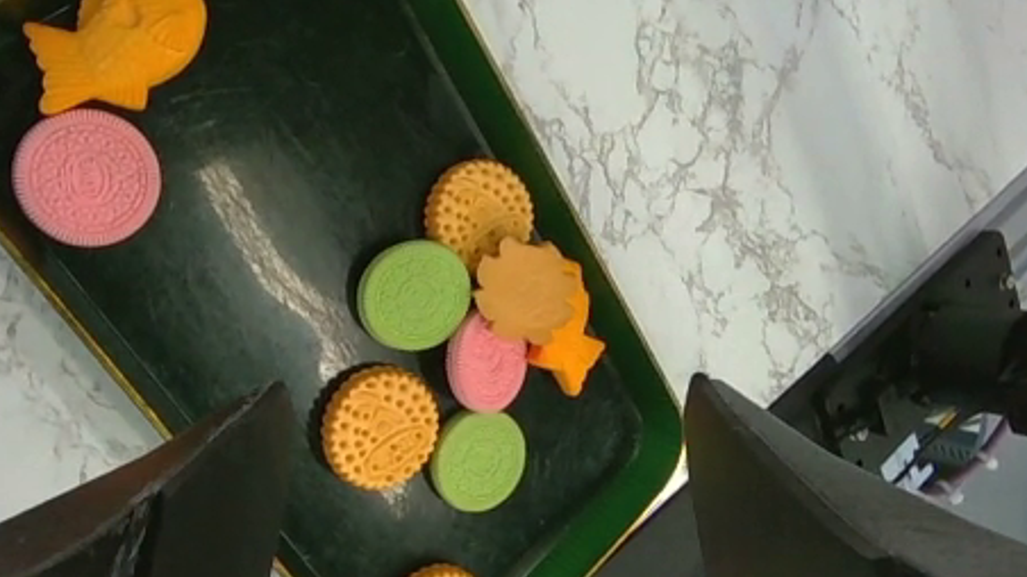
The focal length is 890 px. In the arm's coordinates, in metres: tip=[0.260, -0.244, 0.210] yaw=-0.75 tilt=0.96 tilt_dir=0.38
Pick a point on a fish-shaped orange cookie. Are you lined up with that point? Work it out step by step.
Fish-shaped orange cookie: pixel (139, 32)
Going straight down, the gripper lands at: (204, 319)
Error right in the image ~ -0.024 m
Error up in the image ~ 0.095 m
Image right, in the arm's axes = (cos(yaw), sin(yaw)) = (cos(-0.75), sin(-0.75)) = (0.732, -0.682)
Image up, in the arm's axes = (-sin(yaw), cos(yaw)) = (0.682, 0.732)
Move = error right * image right + error up * image up = -0.024 * (0.732, -0.682) + 0.095 * (0.682, 0.732) = (0.047, 0.086) m
New position = tip + move = (0.260, -0.244) + (0.047, 0.086) = (0.307, -0.158) m
Distance to move = sqrt(0.047**2 + 0.086**2) = 0.098 m
Lined up (within 0.02 m)? 0.098 >= 0.02, so no
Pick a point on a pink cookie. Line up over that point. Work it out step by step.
Pink cookie: pixel (87, 173)
Going straight down, the gripper lands at: (204, 319)
Error right in the image ~ -0.039 m
Error up in the image ~ 0.050 m
Image right, in the arm's axes = (cos(yaw), sin(yaw)) = (cos(-0.75), sin(-0.75)) = (0.732, -0.682)
Image up, in the arm's axes = (-sin(yaw), cos(yaw)) = (0.682, 0.732)
Move = error right * image right + error up * image up = -0.039 * (0.732, -0.682) + 0.050 * (0.682, 0.732) = (0.006, 0.063) m
New position = tip + move = (0.260, -0.244) + (0.006, 0.063) = (0.266, -0.181) m
Distance to move = sqrt(0.006**2 + 0.063**2) = 0.063 m
Lined up to begin with (within 0.02 m)? 0.063 >= 0.02, so no
